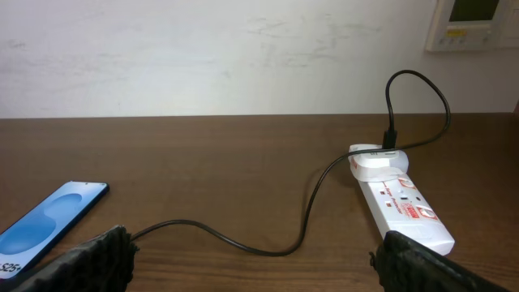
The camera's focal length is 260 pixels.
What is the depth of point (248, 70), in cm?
58.4
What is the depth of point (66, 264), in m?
0.07
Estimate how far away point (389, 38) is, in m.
0.54
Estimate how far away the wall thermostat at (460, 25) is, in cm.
50.9
